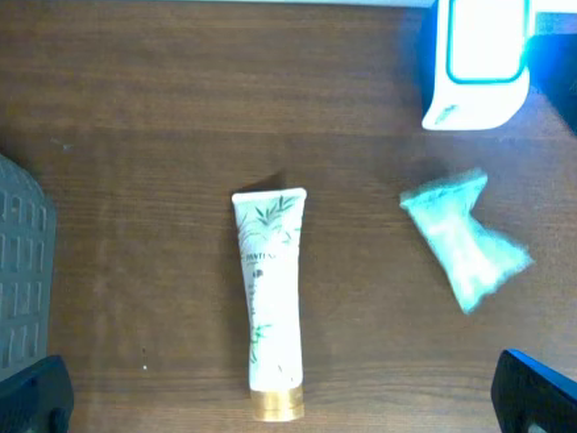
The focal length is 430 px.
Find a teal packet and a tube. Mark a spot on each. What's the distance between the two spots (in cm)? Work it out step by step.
Teal packet: pixel (482, 257), depth ≈ 43.7 cm
Tube: pixel (268, 211), depth ≈ 41.2 cm
Difference across the image ≈ 22.4 cm
Depth difference = 43.7 − 41.2 = 2.5 cm
Straight-line distance = √(difference across the image² + depth difference²) = √(22.4² + 2.5²) = 22.5 cm
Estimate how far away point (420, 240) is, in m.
0.44
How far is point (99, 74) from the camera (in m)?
0.46
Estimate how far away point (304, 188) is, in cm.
44.6
